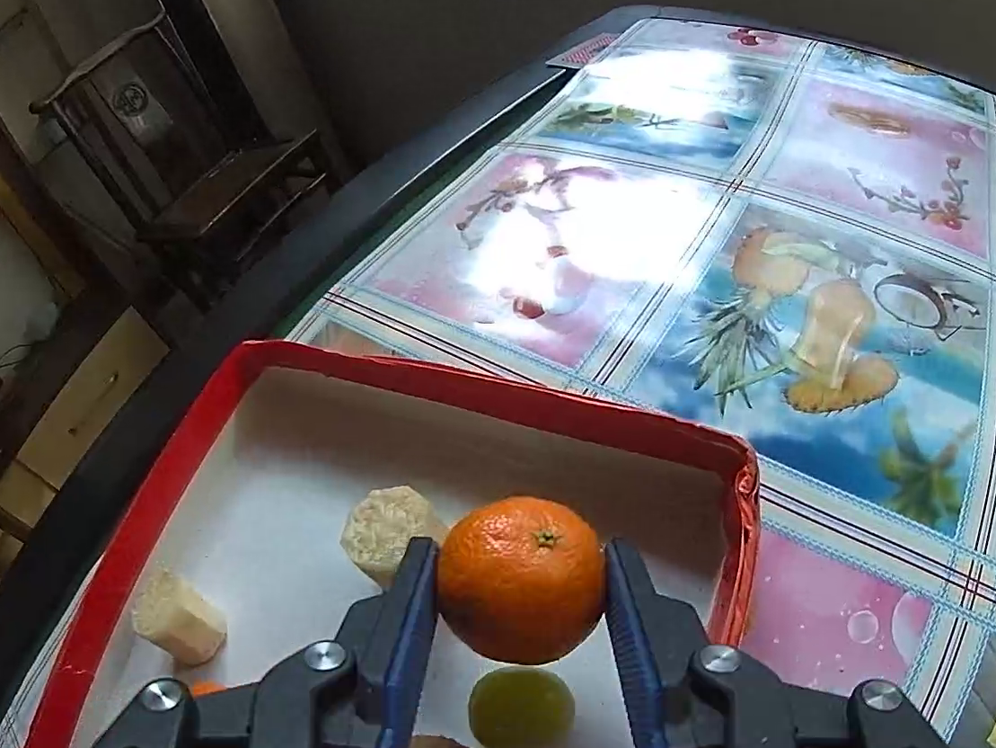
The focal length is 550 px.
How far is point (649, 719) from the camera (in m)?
0.07
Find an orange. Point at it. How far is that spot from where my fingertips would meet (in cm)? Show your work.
Where the fingertips would meet: pixel (522, 569), depth ≈ 12.9 cm
Orange: pixel (522, 564), depth ≈ 10.8 cm
Ahead = object depth - fingertip depth = 10.8 - 12.9 = -2.1 cm
Right of the fingertips ≈ 0.0 cm
Down from the fingertips ≈ -0.7 cm
Total distance = √(ahead² + right² + down²) = √((-2.1)² + 0.0² + (-0.7)²) = 2.2 cm
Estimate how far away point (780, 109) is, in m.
0.27
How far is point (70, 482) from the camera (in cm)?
23.5
